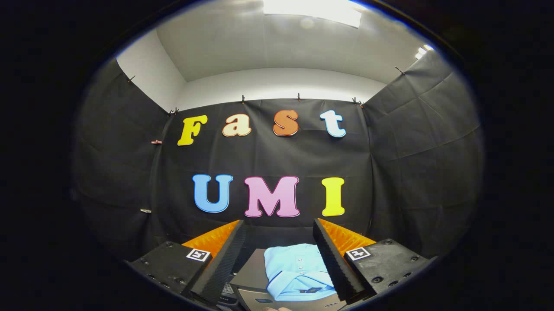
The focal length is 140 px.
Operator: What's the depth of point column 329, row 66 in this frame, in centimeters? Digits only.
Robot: 176.6
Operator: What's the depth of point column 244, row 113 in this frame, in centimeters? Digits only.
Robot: 107.3
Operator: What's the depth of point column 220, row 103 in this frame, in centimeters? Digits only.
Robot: 113.3
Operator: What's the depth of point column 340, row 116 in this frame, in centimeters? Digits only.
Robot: 105.6
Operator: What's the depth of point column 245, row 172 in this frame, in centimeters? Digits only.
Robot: 89.4
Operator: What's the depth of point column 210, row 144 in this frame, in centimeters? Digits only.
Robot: 96.9
